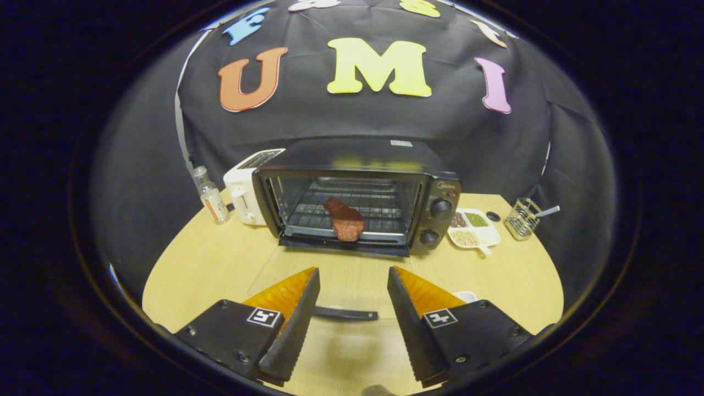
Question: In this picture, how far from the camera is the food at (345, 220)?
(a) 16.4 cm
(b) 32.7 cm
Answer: (b) 32.7 cm

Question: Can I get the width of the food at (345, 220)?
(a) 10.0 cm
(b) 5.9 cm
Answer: (b) 5.9 cm

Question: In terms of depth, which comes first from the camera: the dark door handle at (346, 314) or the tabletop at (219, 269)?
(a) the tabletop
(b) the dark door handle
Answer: (b) the dark door handle

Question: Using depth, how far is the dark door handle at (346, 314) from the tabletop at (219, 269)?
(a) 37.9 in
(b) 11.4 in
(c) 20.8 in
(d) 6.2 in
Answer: (b) 11.4 in

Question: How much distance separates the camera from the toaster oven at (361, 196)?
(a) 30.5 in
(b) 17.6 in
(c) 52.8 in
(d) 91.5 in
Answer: (b) 17.6 in

